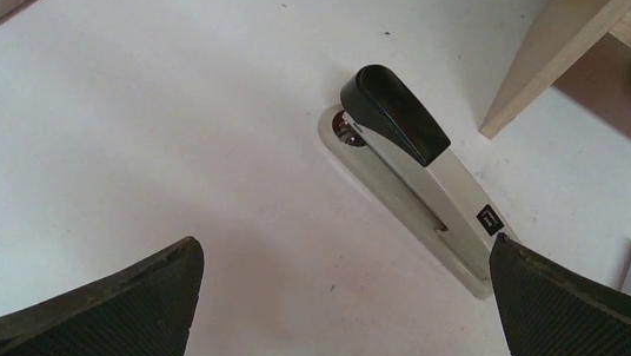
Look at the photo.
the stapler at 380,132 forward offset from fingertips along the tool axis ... 0.11 m
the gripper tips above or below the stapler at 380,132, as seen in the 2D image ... Below
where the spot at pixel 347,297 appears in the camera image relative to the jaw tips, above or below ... Below
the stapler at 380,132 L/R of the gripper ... Right
